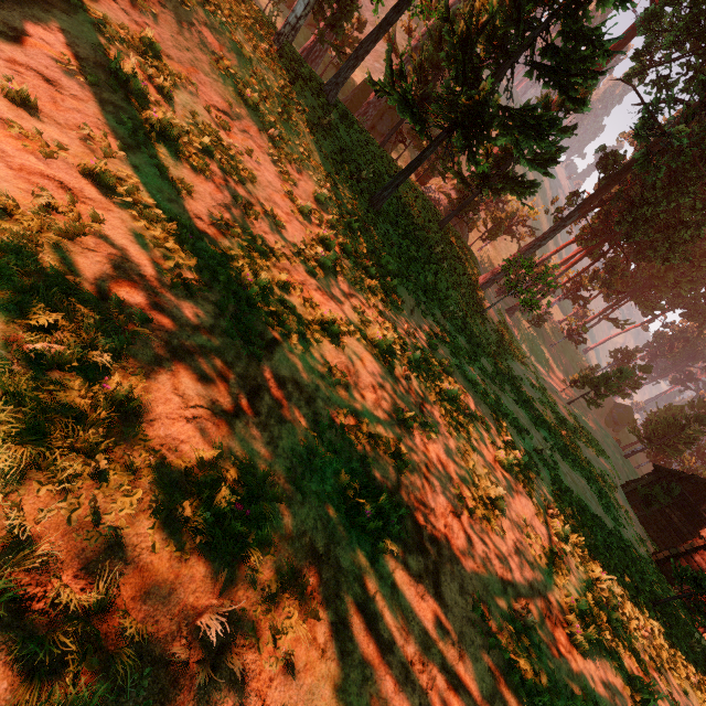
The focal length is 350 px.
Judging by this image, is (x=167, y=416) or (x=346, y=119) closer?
(x=167, y=416)

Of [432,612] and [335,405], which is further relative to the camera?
[335,405]

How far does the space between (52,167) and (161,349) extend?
320 cm

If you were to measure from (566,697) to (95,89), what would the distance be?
14201mm

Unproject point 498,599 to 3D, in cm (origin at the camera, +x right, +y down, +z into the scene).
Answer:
(272, 463, 663)

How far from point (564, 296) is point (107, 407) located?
62677mm

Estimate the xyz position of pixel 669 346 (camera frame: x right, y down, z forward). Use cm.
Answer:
(6200, -119, 6925)

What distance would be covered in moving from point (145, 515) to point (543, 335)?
2196 inches

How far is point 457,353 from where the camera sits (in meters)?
15.3

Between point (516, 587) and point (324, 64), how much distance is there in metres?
47.4

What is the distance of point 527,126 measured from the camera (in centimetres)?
1401

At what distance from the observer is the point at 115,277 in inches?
173

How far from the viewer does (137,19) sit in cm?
913

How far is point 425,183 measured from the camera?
47.6 meters

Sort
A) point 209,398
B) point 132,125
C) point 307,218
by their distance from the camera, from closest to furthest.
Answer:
1. point 209,398
2. point 132,125
3. point 307,218

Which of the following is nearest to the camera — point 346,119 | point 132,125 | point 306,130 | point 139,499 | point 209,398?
point 139,499

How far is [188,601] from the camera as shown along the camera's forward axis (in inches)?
110

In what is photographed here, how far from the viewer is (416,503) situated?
21.6ft

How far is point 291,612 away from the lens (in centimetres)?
345

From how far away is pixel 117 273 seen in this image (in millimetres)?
4473

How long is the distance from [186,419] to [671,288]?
74.0 meters

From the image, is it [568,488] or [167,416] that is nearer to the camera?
[167,416]

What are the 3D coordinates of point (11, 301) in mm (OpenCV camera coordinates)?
(-3092, -465, 3197)
